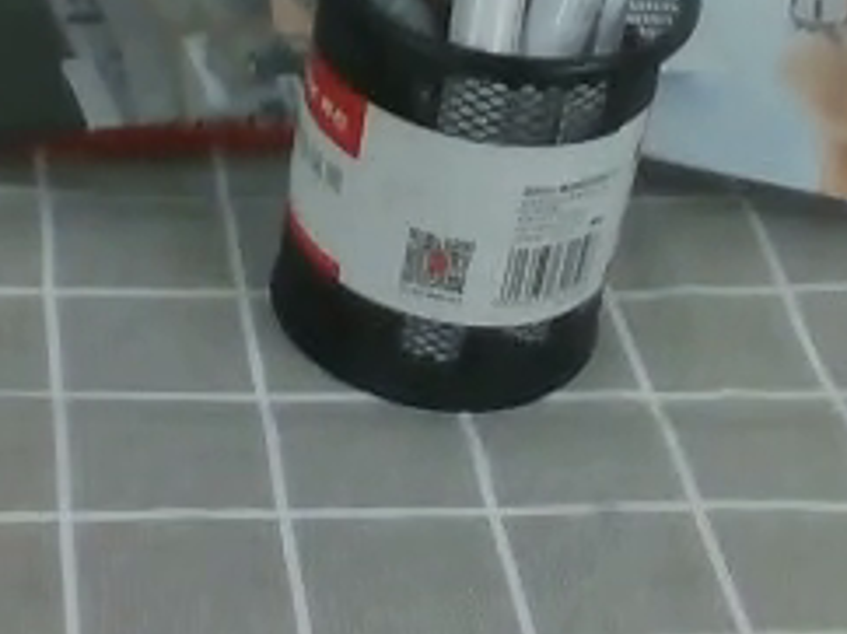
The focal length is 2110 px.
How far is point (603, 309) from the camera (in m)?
0.549
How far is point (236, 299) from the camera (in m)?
0.535
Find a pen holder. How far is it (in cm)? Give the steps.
Location: (463, 180)
Edge pixels: (295, 141), (632, 182)
Size in the image = sqrt((632 - 295)**2 + (182 - 141)**2) = 339 px
Real size ~ 7.9 cm
Depth = focal length * real size / size in the image = 2110 * 7.9 / 339 = 49.2 cm
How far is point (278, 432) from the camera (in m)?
0.496
